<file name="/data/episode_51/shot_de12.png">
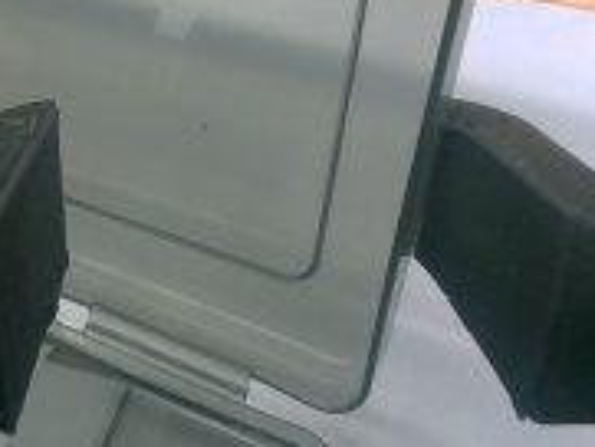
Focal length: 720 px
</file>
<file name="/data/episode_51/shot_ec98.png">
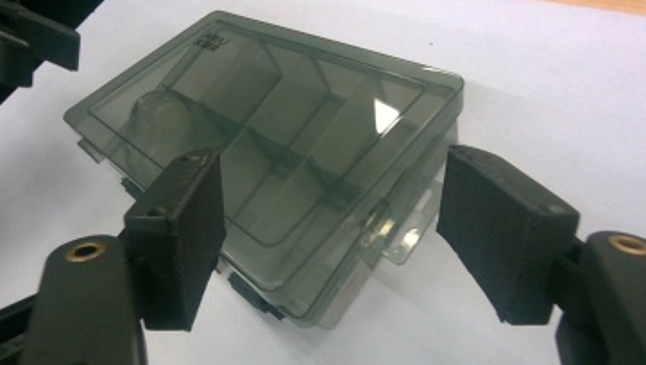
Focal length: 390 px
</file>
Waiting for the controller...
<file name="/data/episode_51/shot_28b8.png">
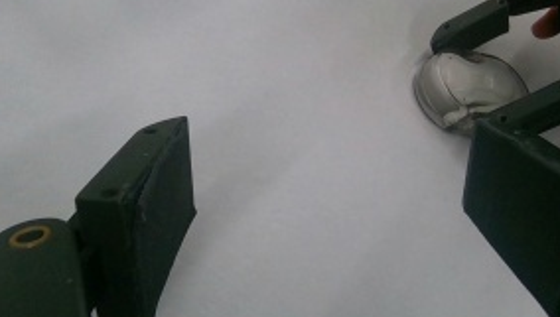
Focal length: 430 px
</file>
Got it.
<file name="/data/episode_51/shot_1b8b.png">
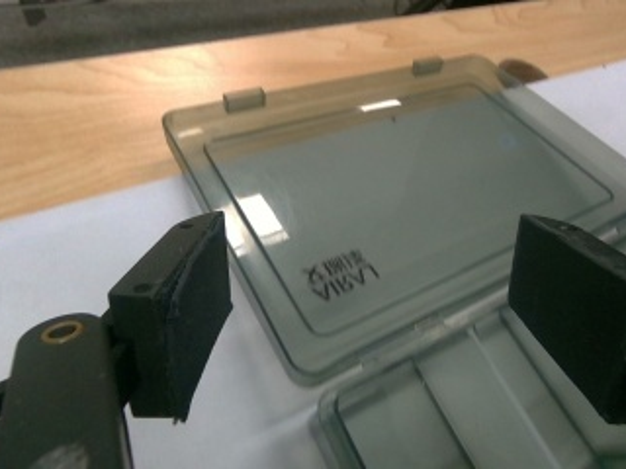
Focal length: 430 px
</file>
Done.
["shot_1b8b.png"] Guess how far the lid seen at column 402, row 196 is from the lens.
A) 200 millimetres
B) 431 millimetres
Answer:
A)
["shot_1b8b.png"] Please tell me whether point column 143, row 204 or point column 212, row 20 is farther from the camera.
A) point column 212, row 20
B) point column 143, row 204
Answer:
A)
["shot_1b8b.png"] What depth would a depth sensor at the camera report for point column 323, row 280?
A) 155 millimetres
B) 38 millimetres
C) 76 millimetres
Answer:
A)
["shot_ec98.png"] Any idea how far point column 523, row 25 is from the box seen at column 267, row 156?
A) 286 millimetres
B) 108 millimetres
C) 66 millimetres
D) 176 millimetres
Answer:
D)
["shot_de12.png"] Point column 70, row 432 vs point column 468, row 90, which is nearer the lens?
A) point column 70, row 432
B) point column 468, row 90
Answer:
A)
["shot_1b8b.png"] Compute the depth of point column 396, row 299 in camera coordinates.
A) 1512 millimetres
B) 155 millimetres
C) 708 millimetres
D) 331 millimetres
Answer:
B)
